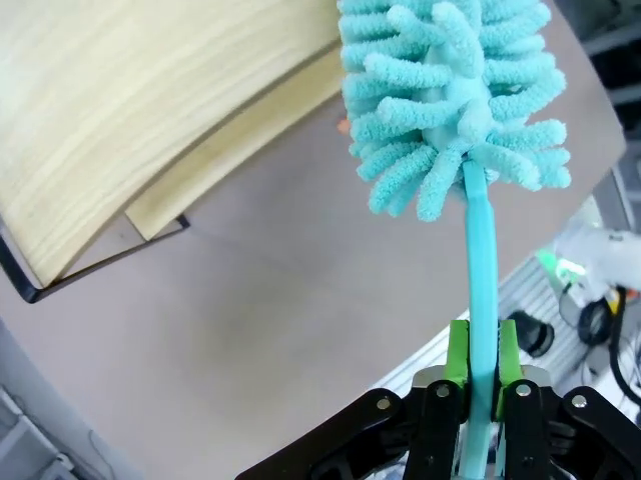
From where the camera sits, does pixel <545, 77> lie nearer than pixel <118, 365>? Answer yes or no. yes
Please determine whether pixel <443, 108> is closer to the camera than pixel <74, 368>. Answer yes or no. yes
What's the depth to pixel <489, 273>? 0.117 m.
